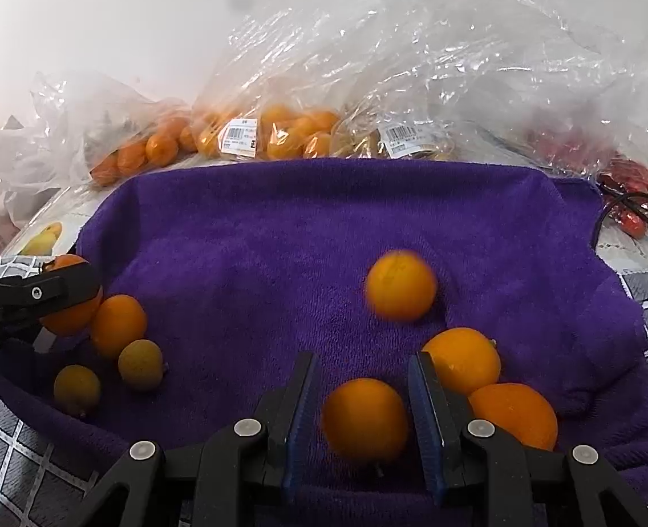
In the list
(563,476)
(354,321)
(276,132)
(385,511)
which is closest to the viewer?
(563,476)

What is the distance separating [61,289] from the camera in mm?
125

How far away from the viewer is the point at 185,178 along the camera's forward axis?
0.256 meters

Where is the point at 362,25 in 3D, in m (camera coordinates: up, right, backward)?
(0.217, 0.029, -0.267)

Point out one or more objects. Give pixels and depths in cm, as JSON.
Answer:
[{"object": "blurred orange", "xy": [401, 292], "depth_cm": 15.6}, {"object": "towel", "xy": [301, 238], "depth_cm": 22.5}]

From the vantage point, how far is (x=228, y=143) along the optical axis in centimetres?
33.1

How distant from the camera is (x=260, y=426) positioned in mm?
76

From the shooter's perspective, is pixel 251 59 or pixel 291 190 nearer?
pixel 291 190

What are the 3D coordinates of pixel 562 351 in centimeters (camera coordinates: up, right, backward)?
(-4.2, 11.2, -13.5)

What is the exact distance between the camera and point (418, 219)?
0.729 feet

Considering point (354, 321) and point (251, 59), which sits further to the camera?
point (251, 59)

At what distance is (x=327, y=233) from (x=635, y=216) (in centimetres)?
23.9

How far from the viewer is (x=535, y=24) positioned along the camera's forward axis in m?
0.152

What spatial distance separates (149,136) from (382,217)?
0.304 meters

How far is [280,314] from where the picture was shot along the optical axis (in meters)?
0.181

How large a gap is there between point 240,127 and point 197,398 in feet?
0.868

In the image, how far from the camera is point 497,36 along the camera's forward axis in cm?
18.5

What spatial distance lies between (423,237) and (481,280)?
47mm
